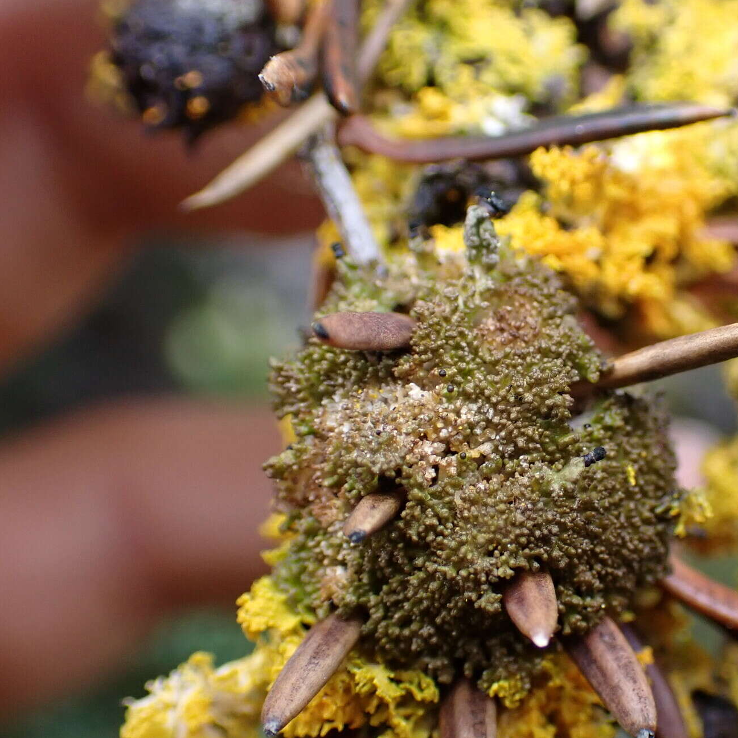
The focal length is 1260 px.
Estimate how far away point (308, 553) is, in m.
0.060
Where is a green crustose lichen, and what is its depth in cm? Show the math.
Location: (467, 463)
Opposite edges: (432, 249), (502, 676)
Span in the image = √((502 − 432)² + (676 − 249)²) = 433 px
True span ≈ 2.0 cm
Depth = focal length × true span ÷ span in the image = 1260 × 2.0 ÷ 433 = 5.8 cm
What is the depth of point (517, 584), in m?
0.056
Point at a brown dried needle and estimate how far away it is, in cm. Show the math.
Location: (531, 134)
Opposite edges: (345, 144), (730, 113)
Span in the image = √((730 − 345)² + (144 − 113)²) = 386 px
True span ≈ 2.0 cm
Depth = focal length × true span ÷ span in the image = 1260 × 2.0 ÷ 386 = 6.5 cm
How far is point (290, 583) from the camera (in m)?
0.060
